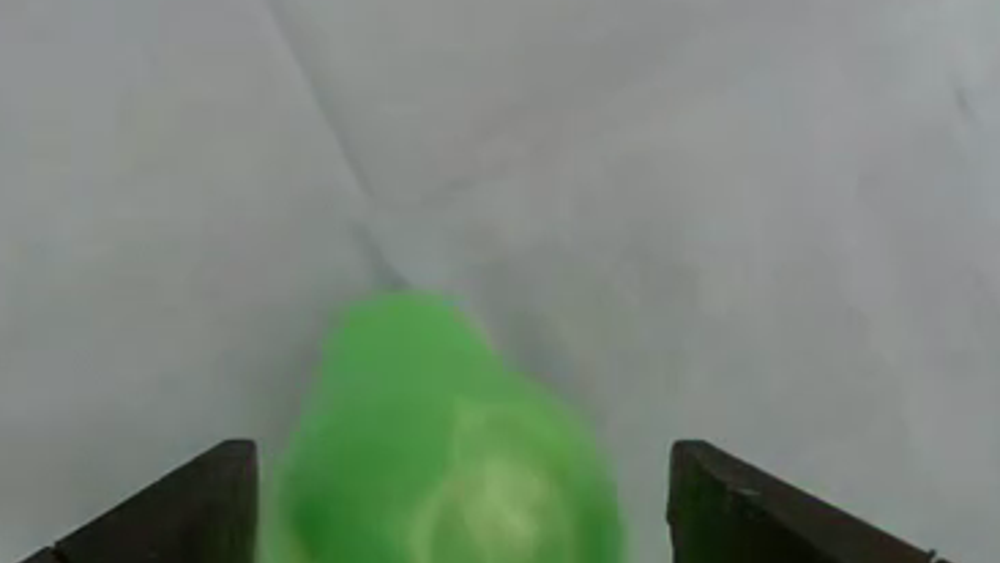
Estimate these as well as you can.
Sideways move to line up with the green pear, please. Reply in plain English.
4 millimetres left to line up with the green pear.
